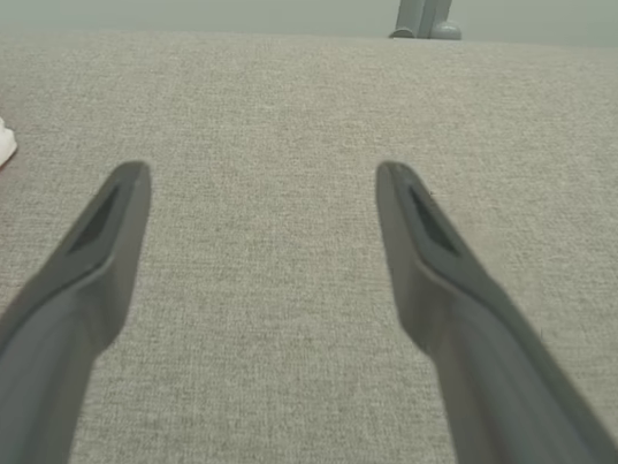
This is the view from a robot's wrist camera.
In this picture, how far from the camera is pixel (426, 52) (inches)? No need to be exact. Estimated at 15 inches.
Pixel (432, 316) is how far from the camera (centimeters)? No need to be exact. Close to 9 centimeters.
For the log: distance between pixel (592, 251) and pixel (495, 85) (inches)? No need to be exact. About 5 inches, straight-line.
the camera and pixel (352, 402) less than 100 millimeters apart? no
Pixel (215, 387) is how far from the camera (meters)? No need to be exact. Around 0.19 meters.
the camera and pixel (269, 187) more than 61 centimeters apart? no
